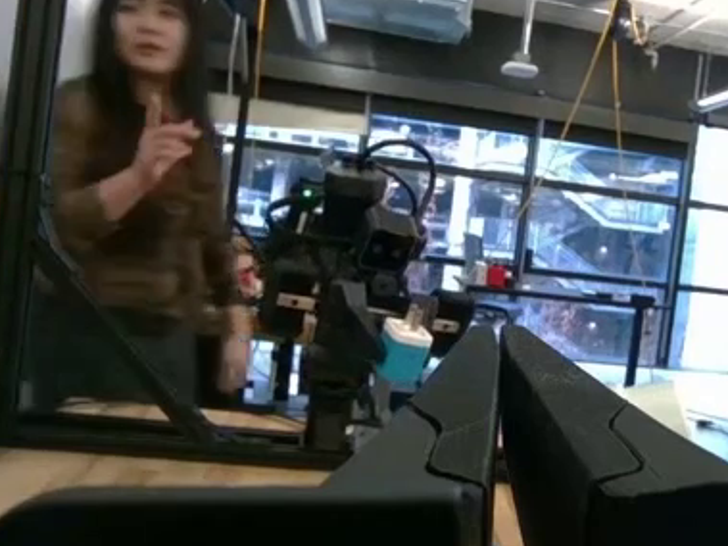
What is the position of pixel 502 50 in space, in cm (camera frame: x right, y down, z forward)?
(96.8, -154.7, 420.3)

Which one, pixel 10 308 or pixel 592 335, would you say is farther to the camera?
pixel 592 335

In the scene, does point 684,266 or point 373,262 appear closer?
point 373,262

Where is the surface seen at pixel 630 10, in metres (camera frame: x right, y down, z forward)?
(1.760, -1.732, 3.846)

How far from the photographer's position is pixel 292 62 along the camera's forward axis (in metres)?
4.262

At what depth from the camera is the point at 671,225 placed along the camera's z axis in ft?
13.882

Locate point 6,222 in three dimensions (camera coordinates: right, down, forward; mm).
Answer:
(-375, -55, 716)

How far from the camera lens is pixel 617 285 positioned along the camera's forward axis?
4.252 metres

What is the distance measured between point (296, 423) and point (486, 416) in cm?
81.1

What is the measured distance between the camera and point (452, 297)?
0.557 m

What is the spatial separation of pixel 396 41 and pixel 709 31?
2.132m

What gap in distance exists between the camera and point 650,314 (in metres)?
4.275

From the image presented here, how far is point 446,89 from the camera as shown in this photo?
424.6 cm

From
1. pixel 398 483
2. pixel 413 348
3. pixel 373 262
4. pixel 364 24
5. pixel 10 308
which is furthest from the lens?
pixel 364 24

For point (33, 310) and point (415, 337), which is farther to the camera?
point (33, 310)

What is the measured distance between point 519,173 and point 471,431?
4.408 metres

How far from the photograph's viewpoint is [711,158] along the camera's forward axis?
13.708 ft

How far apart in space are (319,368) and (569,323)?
384.7 cm

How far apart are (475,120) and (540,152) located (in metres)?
0.516

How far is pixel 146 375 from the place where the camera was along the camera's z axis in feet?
2.449

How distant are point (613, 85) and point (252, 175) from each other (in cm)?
258.6

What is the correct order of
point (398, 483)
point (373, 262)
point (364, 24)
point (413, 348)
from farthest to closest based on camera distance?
1. point (364, 24)
2. point (373, 262)
3. point (413, 348)
4. point (398, 483)

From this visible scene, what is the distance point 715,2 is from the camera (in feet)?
11.773
